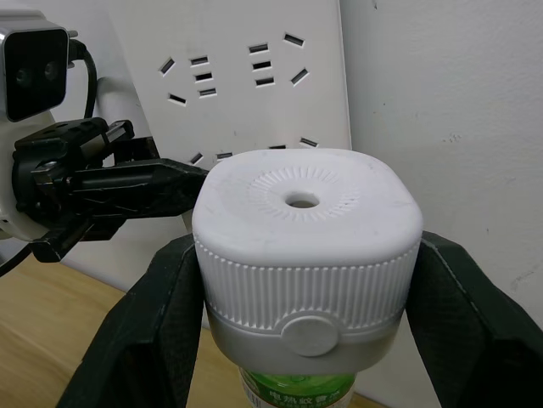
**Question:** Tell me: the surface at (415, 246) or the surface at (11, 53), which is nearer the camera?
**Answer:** Going with the surface at (415, 246).

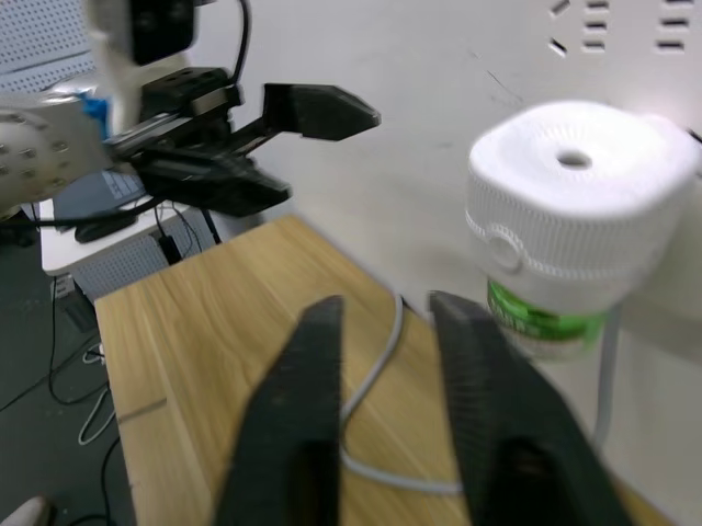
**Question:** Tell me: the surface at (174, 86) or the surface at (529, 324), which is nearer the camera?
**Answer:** Going with the surface at (529, 324).

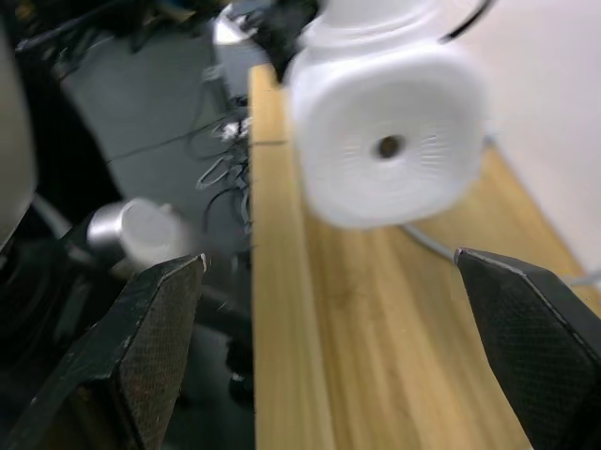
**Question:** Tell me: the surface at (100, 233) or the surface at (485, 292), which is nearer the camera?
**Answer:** Going with the surface at (485, 292).

